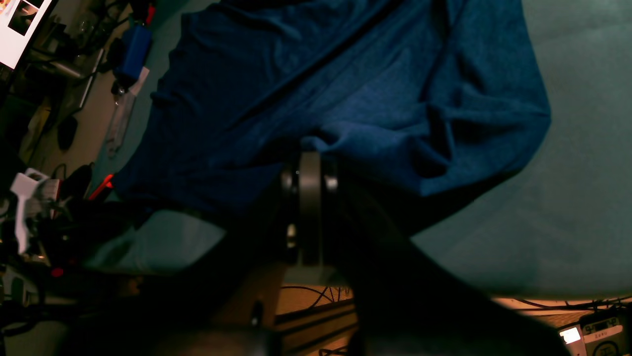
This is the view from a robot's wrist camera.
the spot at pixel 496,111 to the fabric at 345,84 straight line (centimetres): 13.6
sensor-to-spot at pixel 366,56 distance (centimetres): 27.2
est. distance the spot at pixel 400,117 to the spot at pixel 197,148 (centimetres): 30.6
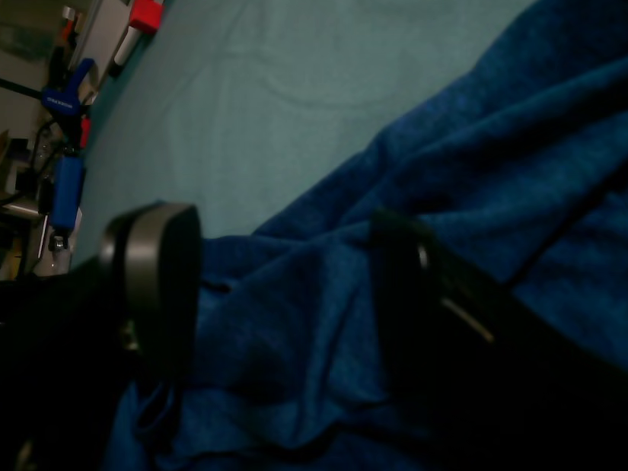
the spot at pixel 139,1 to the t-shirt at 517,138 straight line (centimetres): 54.0
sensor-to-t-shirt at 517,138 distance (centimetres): 10.8
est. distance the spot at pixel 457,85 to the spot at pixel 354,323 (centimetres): 8.0
